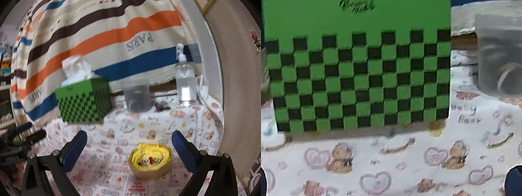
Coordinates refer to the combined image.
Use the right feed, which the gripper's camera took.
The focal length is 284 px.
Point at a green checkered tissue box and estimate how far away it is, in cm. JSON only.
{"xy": [357, 62], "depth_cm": 25.5}
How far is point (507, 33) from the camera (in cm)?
31.3
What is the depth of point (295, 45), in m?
0.243
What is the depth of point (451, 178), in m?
0.324
